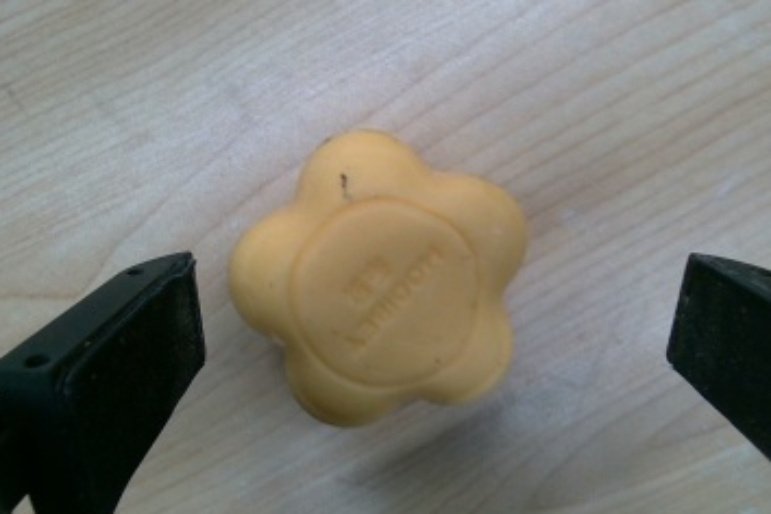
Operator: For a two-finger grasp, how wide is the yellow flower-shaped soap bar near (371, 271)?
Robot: 0.056 meters
